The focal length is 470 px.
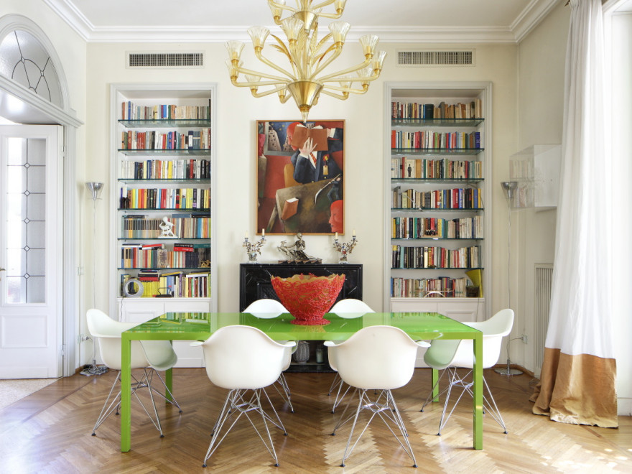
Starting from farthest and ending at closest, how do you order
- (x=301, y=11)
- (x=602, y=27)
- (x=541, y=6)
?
(x=541, y=6) > (x=602, y=27) > (x=301, y=11)

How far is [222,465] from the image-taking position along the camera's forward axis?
2777 mm

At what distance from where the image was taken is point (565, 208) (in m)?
3.72

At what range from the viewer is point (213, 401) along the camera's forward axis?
393cm

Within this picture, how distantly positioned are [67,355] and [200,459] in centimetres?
267

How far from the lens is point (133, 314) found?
5101 millimetres

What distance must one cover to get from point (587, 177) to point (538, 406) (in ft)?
5.97

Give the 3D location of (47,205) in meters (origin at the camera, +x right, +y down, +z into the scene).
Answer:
(-2.76, -0.33, 4.75)

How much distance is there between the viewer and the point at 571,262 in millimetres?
3624

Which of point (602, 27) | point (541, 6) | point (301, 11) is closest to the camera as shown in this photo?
point (301, 11)

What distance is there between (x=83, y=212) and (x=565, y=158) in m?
4.80

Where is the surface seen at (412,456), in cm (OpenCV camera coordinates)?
(58, 133, 282)

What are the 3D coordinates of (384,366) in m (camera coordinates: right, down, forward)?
(0.42, 0.79, 2.84)

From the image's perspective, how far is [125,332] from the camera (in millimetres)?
2996

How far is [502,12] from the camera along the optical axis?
488cm

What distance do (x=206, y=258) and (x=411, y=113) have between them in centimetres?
288

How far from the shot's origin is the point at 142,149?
525 centimetres

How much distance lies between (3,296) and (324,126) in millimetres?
3768

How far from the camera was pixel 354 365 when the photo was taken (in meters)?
2.88

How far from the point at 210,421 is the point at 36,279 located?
2610 mm

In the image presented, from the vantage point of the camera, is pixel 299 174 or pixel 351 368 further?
pixel 299 174

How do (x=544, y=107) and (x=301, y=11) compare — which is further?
(x=544, y=107)

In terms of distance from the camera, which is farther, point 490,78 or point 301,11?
point 490,78
